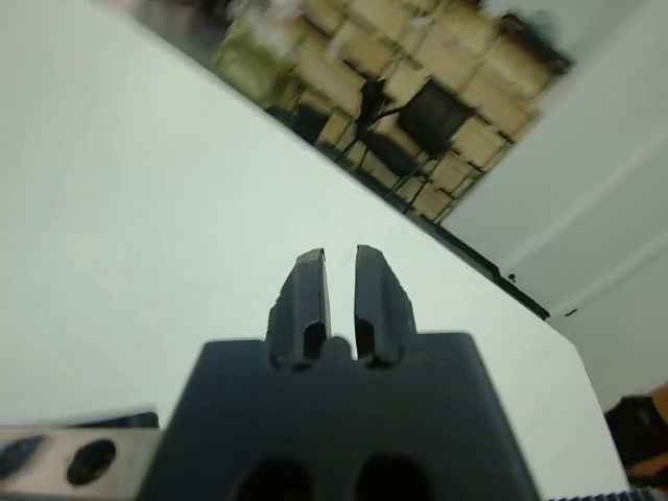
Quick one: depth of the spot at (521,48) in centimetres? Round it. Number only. 205
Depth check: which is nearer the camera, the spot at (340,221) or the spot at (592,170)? spot at (340,221)
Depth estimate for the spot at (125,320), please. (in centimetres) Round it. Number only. 19
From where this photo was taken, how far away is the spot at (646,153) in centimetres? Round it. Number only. 197
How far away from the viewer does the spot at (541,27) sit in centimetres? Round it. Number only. 198
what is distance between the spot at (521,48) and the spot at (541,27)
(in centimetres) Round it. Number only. 16
